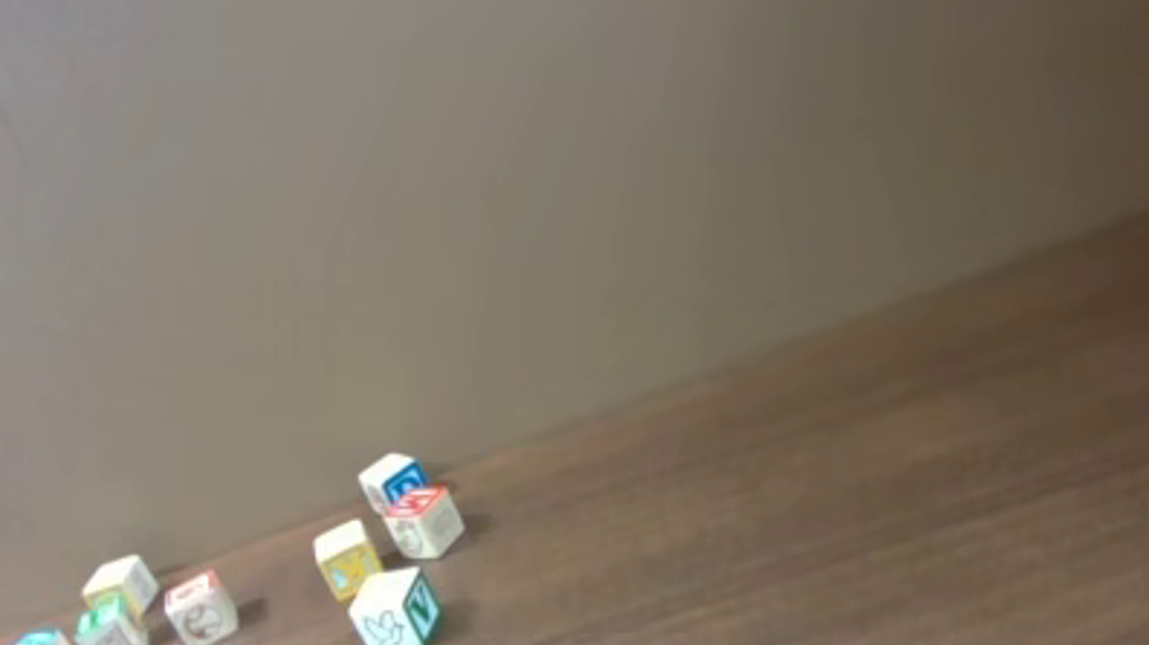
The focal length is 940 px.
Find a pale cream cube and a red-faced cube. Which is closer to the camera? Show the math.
Pale cream cube: pixel (125, 582), depth ≈ 59.5 cm
Red-faced cube: pixel (421, 516), depth ≈ 53.1 cm
Compare the depths: 53.1 < 59.5
Closer: red-faced cube
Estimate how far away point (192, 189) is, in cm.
55.7
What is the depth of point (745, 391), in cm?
58.8
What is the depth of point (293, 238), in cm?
57.4
